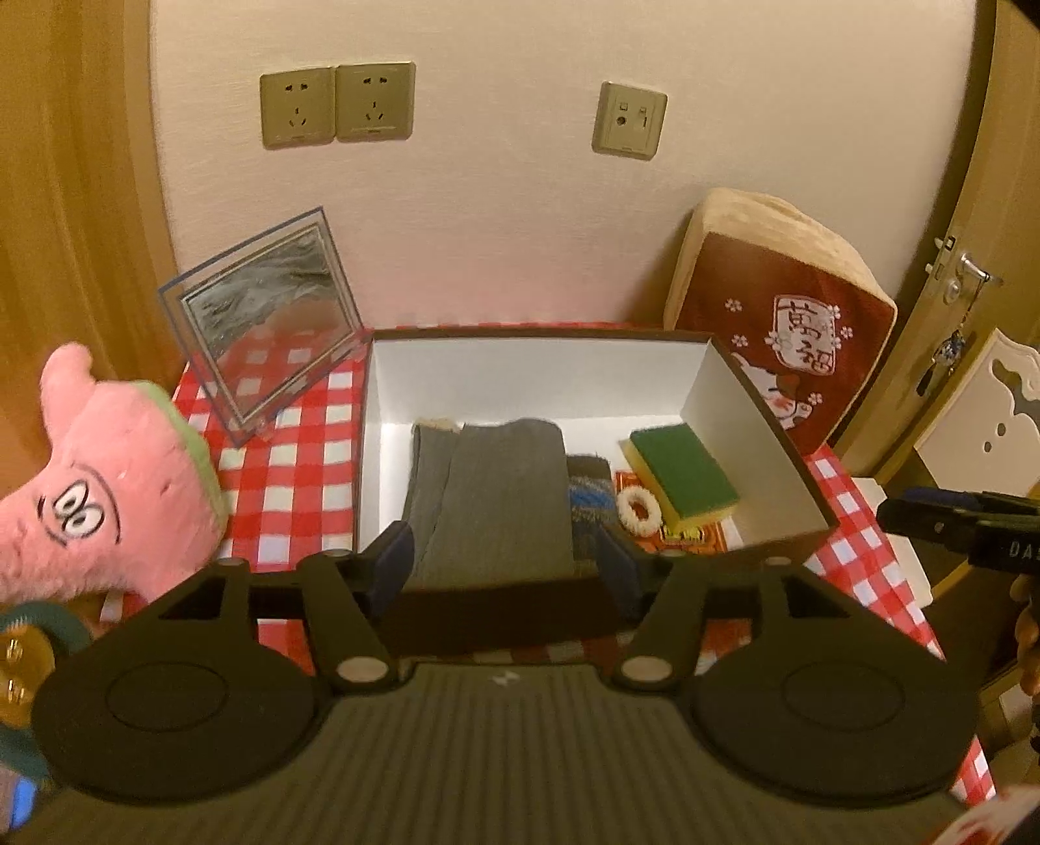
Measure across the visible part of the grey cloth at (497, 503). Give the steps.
Physical span ≈ 13.9 cm
Edges: (406, 511), (569, 497)
Apparent span = √((569 - 406)² + (511 - 497)²) = 164 px
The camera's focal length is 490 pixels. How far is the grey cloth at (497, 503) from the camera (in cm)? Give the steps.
Distance from the camera = focal length · physical span / apparent span = 490 · 13.9 / 164 = 41.5 cm
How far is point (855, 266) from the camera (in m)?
0.401
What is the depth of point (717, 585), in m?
0.083
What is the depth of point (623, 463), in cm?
48.0
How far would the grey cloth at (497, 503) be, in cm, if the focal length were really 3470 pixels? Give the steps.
Distance from the camera = focal length · physical span / apparent span = 3470 · 13.9 / 164 = 294.1 cm
